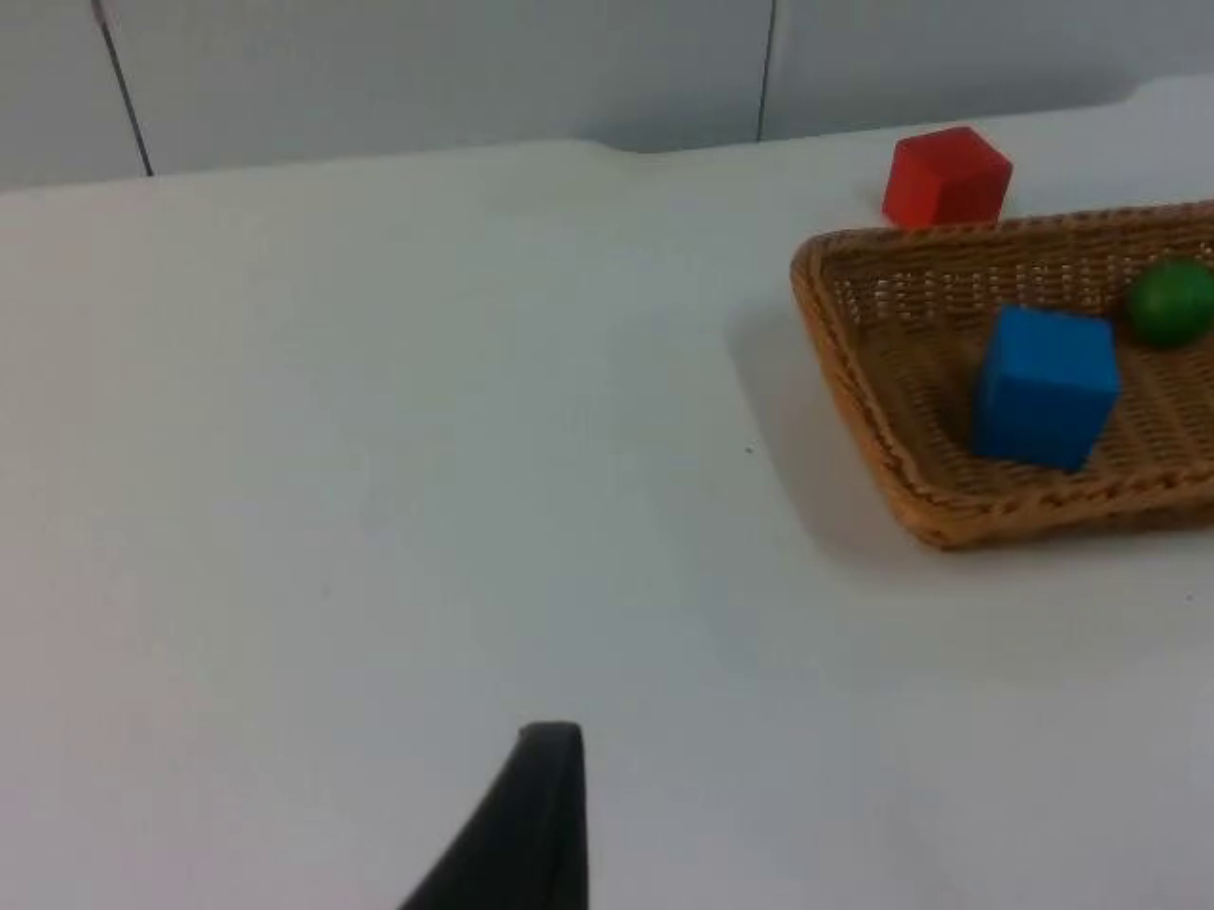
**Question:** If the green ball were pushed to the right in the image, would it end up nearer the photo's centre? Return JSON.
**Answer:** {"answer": "no"}

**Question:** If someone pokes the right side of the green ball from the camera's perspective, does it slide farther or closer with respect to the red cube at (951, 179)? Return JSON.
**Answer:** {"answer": "closer"}

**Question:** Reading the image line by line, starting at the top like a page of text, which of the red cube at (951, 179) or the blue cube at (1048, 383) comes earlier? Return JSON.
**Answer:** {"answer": "the red cube"}

